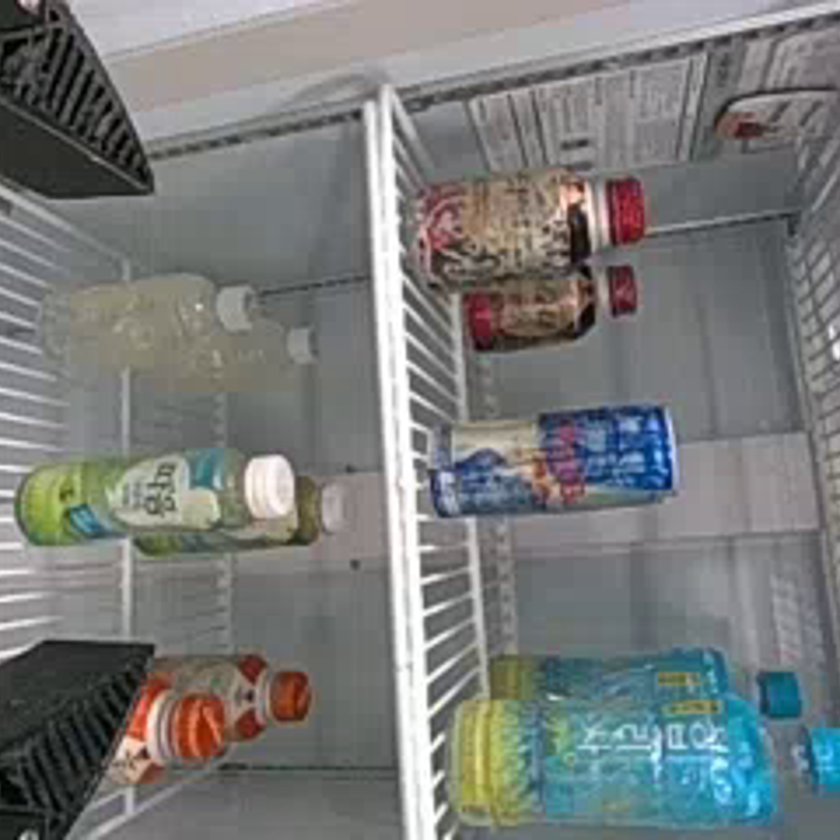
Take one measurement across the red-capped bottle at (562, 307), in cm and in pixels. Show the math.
True span ≈ 12.7 cm
Edges: (467, 328), (635, 292)
Span in the image = √((635 − 467)² + (328 − 292)²) = 172 px
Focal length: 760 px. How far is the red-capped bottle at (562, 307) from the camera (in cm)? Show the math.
Depth = focal length × true span / span in the image = 760 × 12.7 / 172 = 56.1 cm
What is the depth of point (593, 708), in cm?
41.1
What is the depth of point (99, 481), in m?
0.49
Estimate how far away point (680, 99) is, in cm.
47.5
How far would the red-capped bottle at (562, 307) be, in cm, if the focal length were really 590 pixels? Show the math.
Depth = focal length × true span / span in the image = 590 × 12.7 / 172 = 43.6 cm
